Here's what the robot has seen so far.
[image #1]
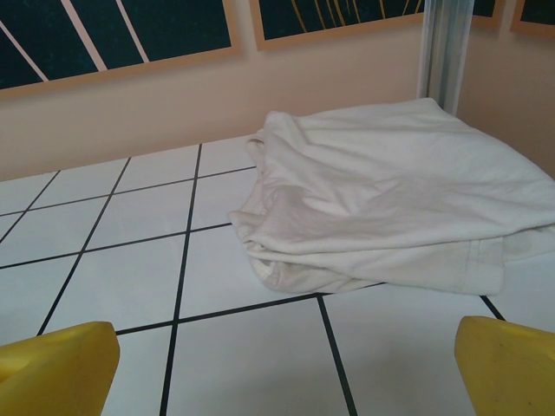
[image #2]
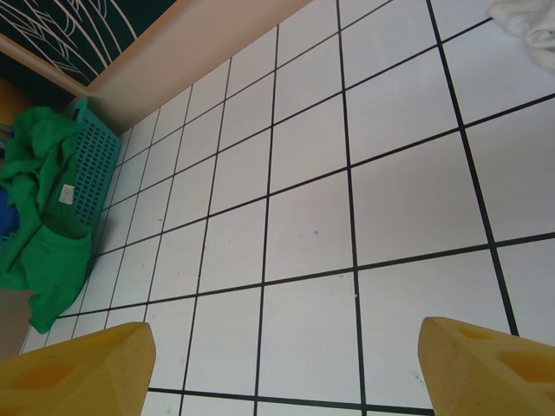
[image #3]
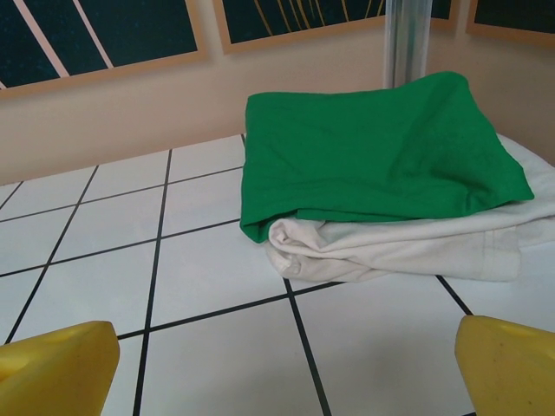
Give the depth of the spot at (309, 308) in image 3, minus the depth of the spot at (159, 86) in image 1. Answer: -8.5 inches
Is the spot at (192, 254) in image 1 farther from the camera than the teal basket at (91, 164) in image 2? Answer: no
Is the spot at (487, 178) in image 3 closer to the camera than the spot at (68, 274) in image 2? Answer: yes
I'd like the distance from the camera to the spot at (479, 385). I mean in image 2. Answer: approx. 2.6 inches
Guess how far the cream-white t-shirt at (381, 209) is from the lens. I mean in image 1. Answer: approx. 10.6 inches
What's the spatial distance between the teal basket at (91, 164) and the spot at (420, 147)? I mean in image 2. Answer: approx. 24.1 inches
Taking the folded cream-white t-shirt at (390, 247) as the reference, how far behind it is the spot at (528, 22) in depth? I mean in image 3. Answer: approx. 2.6 inches
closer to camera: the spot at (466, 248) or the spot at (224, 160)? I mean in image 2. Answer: the spot at (466, 248)
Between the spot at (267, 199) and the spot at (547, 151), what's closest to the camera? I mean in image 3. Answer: the spot at (267, 199)
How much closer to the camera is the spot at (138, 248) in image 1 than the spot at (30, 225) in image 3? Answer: 2.1 inches
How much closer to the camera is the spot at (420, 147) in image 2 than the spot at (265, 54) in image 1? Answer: 5.9 inches
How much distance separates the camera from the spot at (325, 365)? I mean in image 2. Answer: approx. 10.5 inches
